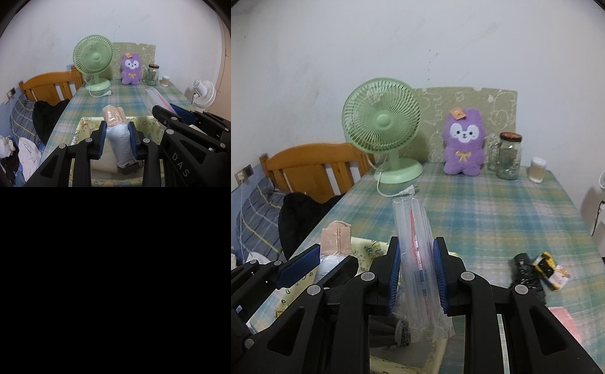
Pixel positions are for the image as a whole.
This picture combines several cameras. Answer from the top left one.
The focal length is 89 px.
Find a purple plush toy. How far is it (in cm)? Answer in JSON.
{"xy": [130, 69], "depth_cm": 53.5}
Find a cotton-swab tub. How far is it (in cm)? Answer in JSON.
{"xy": [165, 81], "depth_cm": 55.2}
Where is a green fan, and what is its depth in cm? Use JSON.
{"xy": [93, 61], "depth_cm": 39.1}
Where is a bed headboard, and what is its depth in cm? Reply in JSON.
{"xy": [49, 83], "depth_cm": 63.5}
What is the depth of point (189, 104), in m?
0.39
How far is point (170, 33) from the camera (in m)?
0.44
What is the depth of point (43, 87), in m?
0.65
